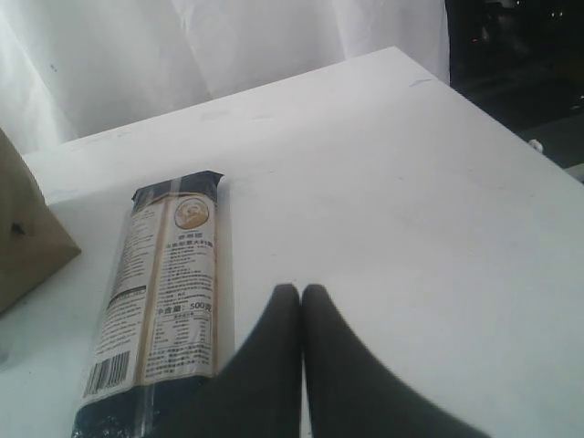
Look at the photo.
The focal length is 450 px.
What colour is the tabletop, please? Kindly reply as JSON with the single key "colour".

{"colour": "white"}

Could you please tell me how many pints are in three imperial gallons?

24 pints.

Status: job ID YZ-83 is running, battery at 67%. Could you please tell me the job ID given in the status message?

The job ID is YZ-83.

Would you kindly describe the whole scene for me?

A printed package lies on a mostly empty table, with part of a brown object at the left edge. Pale, curtain-like material hangs behind the table, and dark gripper fingers reach in from the bottom of the view.

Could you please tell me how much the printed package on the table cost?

I'm afraid I can't tell its price from the photo.

From where the camera sits, does the bag at x=27, y=241 lie nearer than the spot at x=535, y=301? Reply YES or NO.

NO.

Roughly how far is the spot at x=495, y=43 from the bag at x=27, y=241 in the actual scene, in m? Just the number.

2.04

